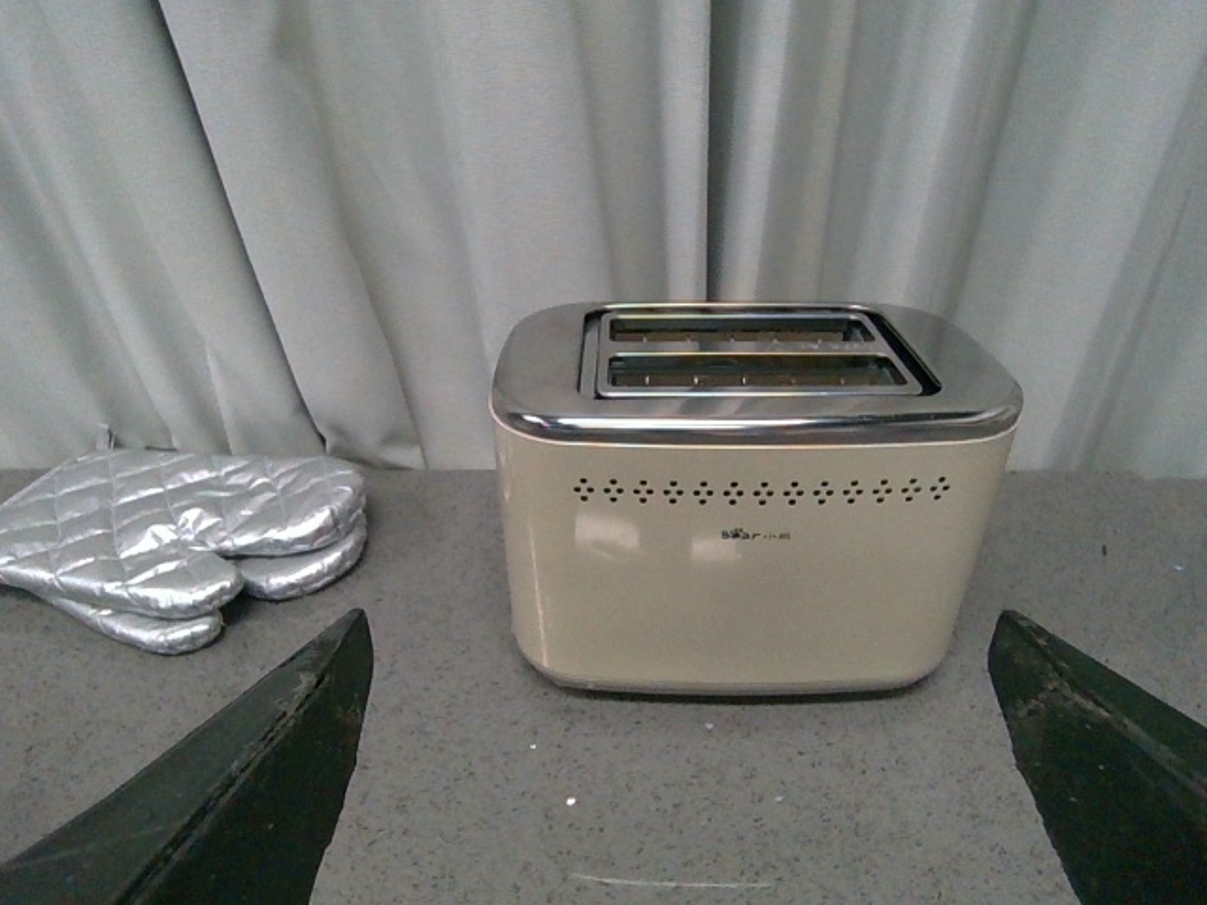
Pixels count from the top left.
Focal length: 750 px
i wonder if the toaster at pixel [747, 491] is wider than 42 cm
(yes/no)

no

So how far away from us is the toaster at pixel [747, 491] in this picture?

The z-distance from the camera to the toaster at pixel [747, 491] is 337 mm.

